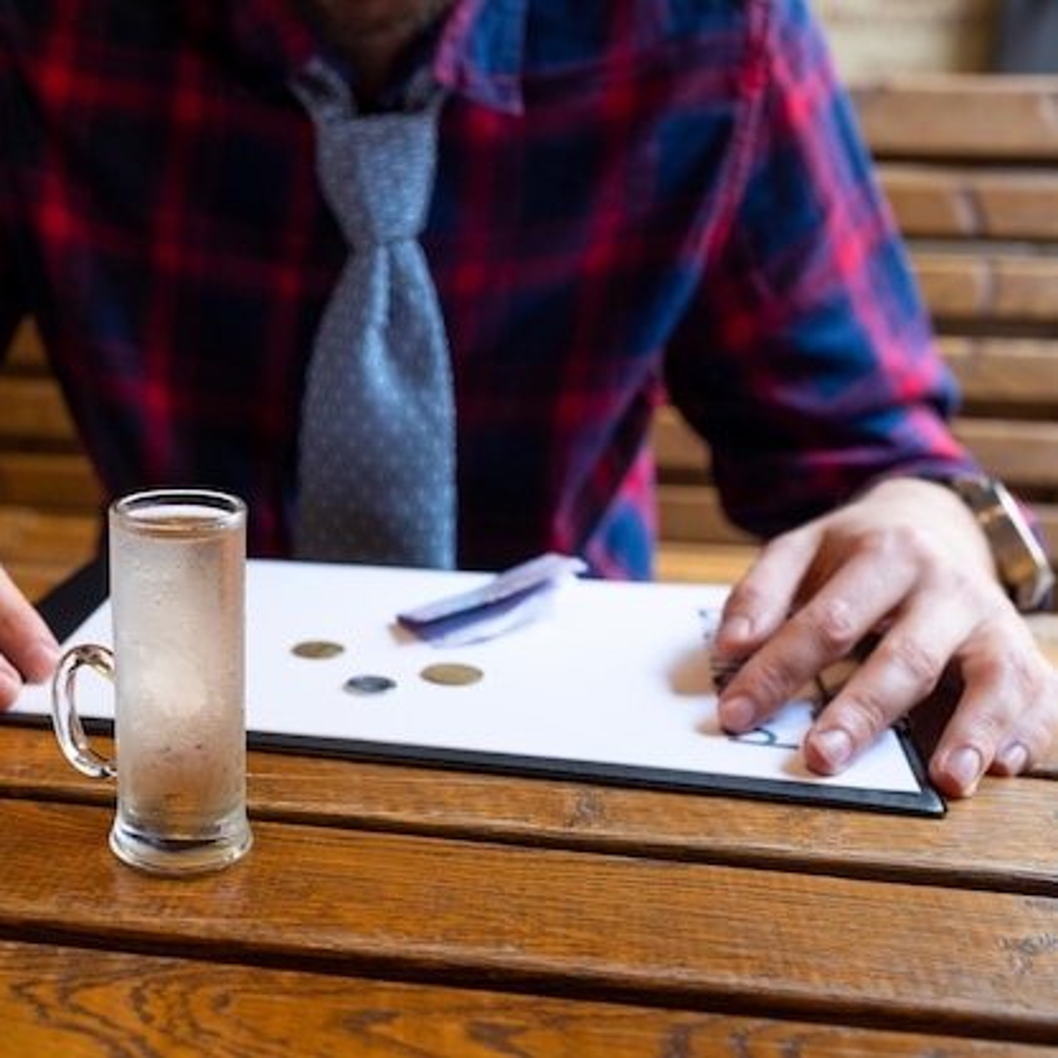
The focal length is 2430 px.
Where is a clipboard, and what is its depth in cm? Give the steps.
Position in the image: (513, 704)
Edge pixels: (49, 612), (917, 757)
Span in pixels = sqrt((917 - 49)^2 + (757 - 612)^2) = 880 px
True span: about 29.1 cm
Depth = focal length * true span / span in pixels = 2430 * 29.1 / 880 = 80.4 cm
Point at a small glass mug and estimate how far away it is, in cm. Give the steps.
Position in the image: (173, 683)
Edge pixels: (168, 871), (173, 490)
Span in pixels = sqrt((173 - 168)^2 + (871 - 490)^2) = 381 px
True span: about 10.8 cm
Depth = focal length * true span / span in pixels = 2430 * 10.8 / 381 = 68.9 cm
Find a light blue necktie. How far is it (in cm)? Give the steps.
Position in the image: (379, 346)
Edge pixels: (328, 67), (379, 559)
Span in pixels = sqrt((379 - 328)^2 + (559 - 67)^2) = 495 px
True span: about 22.2 cm
Depth = focal length * true span / span in pixels = 2430 * 22.2 / 495 = 109.0 cm
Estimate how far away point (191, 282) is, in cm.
114.0
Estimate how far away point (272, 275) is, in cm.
112.6
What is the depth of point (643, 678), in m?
0.821
